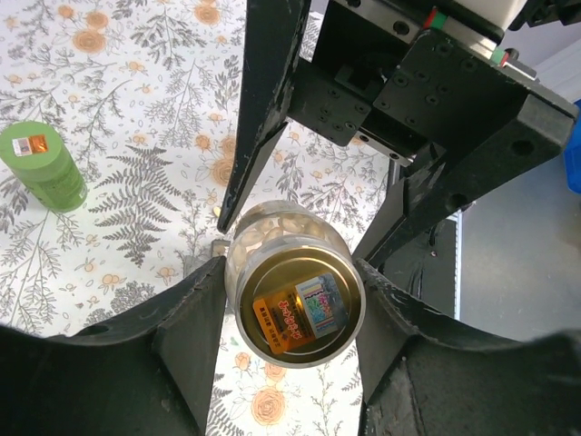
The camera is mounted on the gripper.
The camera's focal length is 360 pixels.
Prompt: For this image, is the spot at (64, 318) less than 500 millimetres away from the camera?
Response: yep

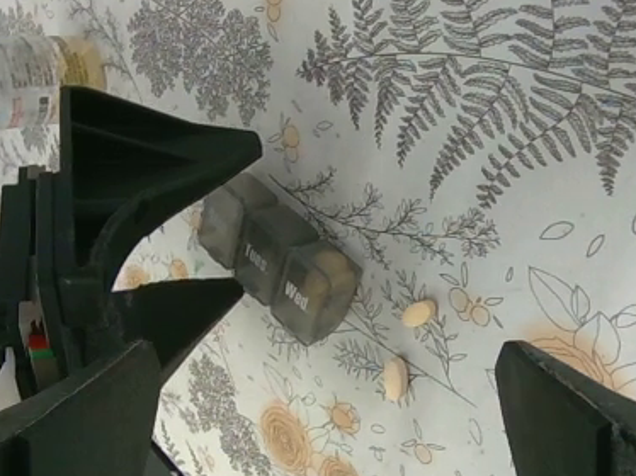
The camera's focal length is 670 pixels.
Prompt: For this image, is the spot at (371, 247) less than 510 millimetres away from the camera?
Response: yep

